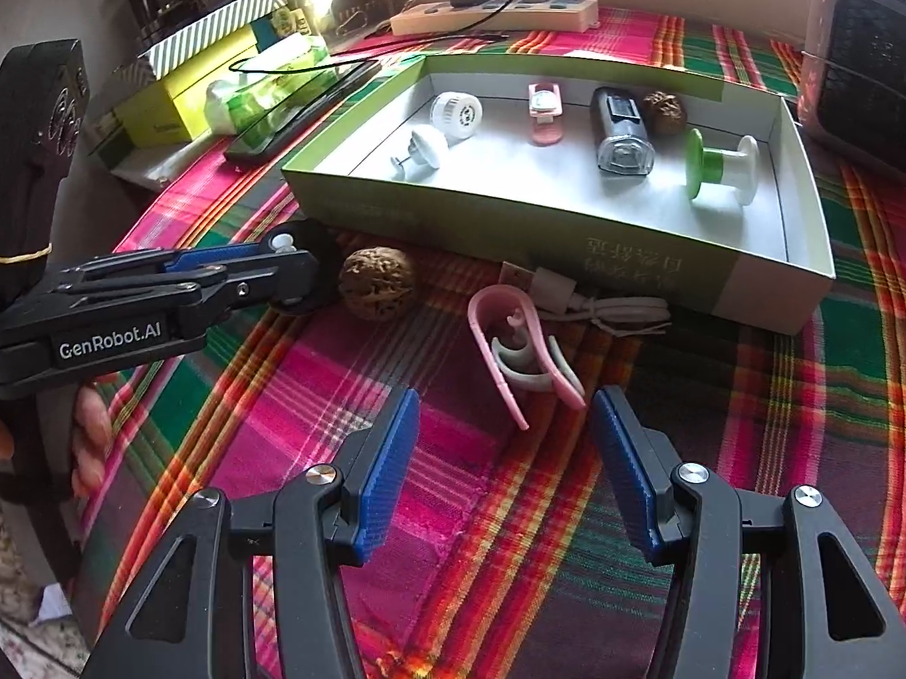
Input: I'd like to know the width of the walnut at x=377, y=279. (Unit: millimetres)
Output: Roughly 29 millimetres.
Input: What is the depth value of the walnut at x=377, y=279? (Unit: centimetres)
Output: Roughly 14.0 centimetres.
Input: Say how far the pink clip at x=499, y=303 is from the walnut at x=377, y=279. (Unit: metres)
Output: Roughly 0.044 metres.
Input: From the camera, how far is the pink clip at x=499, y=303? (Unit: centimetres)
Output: Roughly 13.3 centimetres.
